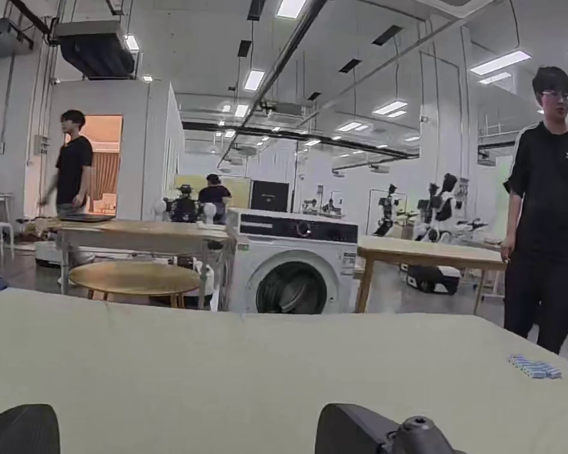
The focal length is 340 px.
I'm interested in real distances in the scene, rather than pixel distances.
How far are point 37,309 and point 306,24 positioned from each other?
5236 mm

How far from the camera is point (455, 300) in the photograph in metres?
4.147

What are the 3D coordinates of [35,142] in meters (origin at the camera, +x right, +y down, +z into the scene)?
(-4.286, -1.636, 4.852)

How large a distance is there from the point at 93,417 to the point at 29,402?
0.345 ft

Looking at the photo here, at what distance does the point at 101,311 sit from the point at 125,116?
19.509 ft

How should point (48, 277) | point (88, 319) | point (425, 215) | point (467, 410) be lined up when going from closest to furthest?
point (467, 410) → point (88, 319) → point (48, 277) → point (425, 215)

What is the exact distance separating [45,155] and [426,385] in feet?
22.296

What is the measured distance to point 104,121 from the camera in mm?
5855

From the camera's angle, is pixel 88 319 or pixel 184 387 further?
pixel 88 319

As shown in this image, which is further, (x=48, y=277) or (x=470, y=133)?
(x=470, y=133)

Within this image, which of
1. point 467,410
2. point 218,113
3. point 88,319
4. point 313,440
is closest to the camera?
point 313,440

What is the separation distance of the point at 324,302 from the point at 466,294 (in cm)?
369.9

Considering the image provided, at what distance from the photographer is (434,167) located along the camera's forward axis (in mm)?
6658

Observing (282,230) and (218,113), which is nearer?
(282,230)

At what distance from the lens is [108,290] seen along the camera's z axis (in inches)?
55.79

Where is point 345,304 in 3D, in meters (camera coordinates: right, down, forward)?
(0.312, 0.373, 1.668)

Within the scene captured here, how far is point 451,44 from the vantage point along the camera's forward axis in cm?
636.9

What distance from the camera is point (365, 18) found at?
6.715m

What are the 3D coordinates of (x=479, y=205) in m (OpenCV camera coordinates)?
(4.085, -0.486, 6.538)

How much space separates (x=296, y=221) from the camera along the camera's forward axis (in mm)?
1553

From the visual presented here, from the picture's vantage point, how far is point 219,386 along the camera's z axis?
0.549 meters

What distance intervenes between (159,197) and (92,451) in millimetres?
6153

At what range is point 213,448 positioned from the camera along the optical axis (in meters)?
0.379
